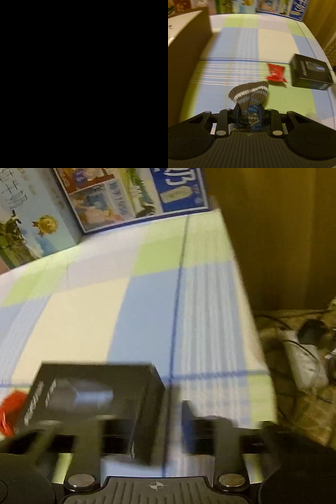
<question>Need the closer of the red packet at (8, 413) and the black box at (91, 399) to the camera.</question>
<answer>Weighing the red packet at (8, 413) against the black box at (91, 399) for camera distance, the nearer is the black box.</answer>
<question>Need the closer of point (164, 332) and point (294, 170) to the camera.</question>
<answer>Weighing point (164, 332) against point (294, 170) for camera distance, the nearer is point (164, 332).</answer>
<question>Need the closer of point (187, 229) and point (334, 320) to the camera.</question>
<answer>Weighing point (187, 229) against point (334, 320) for camera distance, the nearer is point (187, 229).</answer>
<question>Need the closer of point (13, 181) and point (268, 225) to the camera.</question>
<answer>Weighing point (13, 181) against point (268, 225) for camera distance, the nearer is point (13, 181).</answer>
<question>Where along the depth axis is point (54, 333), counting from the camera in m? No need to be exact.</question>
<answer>The range from the camera to point (54, 333) is 0.33 metres.</answer>
